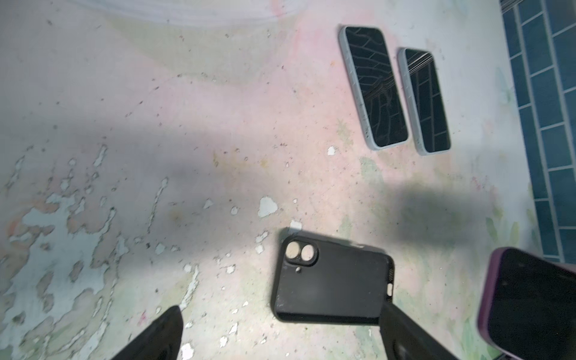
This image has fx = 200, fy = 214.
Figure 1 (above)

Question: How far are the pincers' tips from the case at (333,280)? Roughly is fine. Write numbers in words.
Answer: Fourteen centimetres

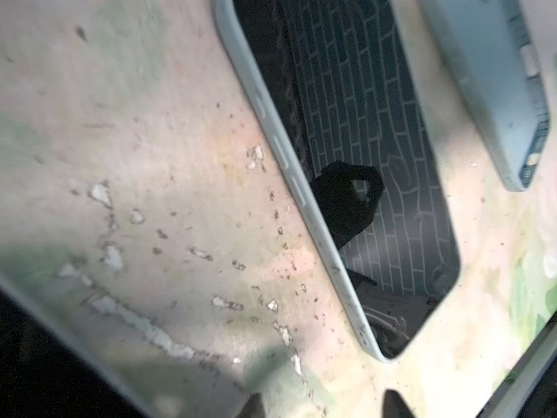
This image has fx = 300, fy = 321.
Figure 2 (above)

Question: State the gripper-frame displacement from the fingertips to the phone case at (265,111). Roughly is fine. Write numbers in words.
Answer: Left: two centimetres / up: eight centimetres / forward: four centimetres

